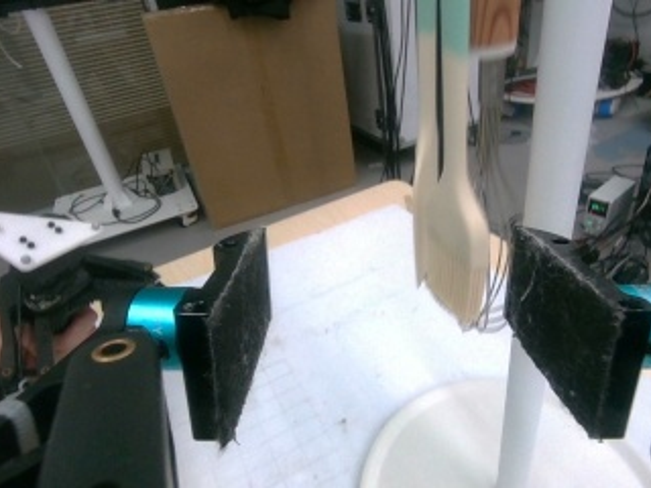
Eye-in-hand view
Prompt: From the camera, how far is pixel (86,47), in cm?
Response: 210.1 cm

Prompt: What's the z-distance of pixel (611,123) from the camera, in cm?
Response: 240.0 cm

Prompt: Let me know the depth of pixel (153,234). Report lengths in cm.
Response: 205.6 cm

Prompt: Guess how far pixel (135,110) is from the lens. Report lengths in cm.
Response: 230.7 cm

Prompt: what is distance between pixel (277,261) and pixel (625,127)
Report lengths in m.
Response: 2.498 m

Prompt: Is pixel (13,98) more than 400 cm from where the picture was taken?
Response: nope

